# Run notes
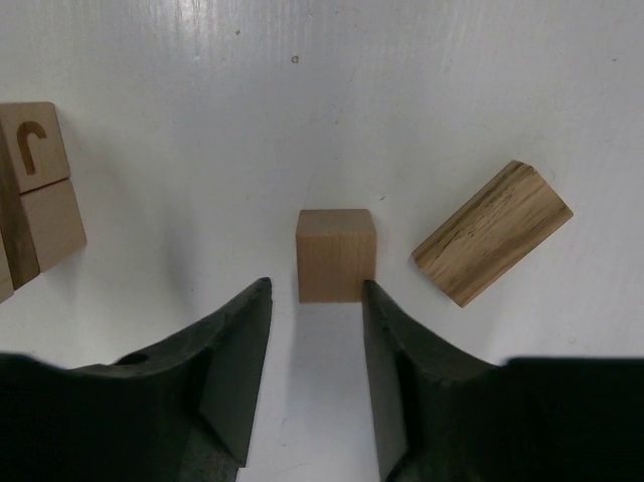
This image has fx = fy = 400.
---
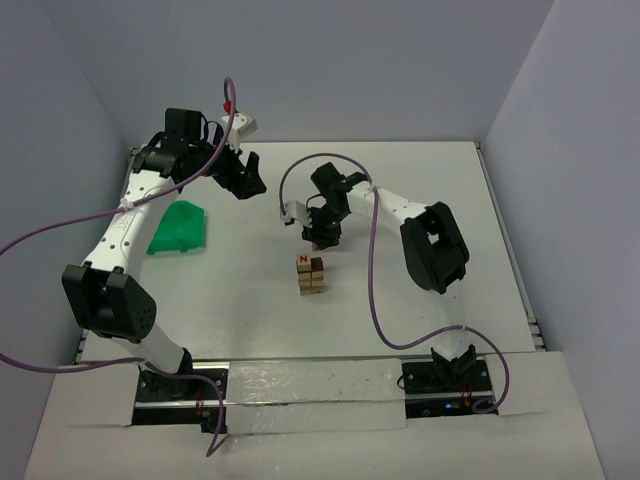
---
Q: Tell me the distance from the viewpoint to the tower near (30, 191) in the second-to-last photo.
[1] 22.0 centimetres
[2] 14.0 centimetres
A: [2] 14.0 centimetres
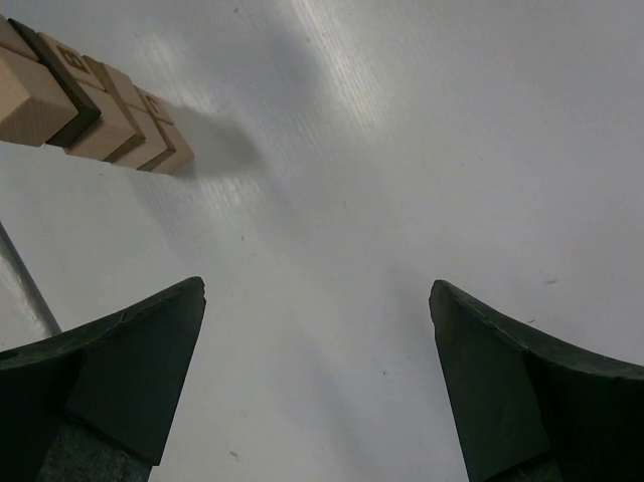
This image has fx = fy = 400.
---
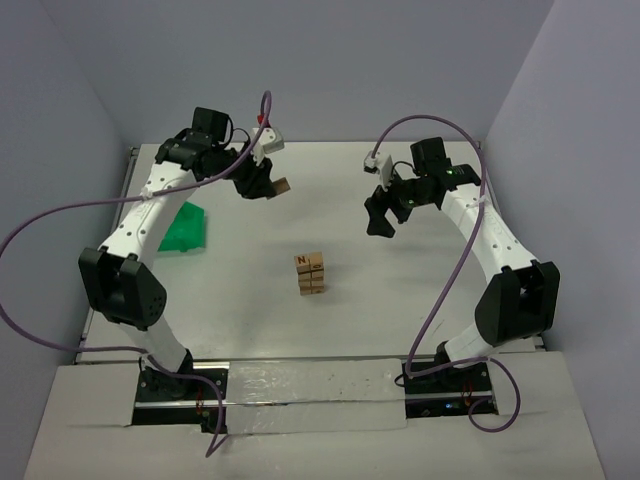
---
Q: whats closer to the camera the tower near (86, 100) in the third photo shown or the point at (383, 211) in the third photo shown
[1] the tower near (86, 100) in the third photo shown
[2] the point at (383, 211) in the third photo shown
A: [1] the tower near (86, 100) in the third photo shown
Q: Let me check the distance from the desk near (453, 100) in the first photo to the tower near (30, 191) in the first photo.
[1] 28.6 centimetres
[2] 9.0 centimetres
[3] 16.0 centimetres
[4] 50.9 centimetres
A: [3] 16.0 centimetres
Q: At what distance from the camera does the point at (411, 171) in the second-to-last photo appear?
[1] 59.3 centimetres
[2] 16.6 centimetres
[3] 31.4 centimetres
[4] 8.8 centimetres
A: [3] 31.4 centimetres
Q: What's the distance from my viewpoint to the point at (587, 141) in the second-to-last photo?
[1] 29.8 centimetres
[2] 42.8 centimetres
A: [1] 29.8 centimetres
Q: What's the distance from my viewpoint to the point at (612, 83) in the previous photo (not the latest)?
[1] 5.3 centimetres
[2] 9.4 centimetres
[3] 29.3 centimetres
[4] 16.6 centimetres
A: [3] 29.3 centimetres
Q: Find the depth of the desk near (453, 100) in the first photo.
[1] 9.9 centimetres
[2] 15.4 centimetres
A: [2] 15.4 centimetres
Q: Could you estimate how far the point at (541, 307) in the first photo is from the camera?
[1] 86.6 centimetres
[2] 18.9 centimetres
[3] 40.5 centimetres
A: [2] 18.9 centimetres
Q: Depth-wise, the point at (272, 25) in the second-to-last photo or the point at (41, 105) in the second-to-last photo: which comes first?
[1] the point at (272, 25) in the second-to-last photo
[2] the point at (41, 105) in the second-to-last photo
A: [2] the point at (41, 105) in the second-to-last photo
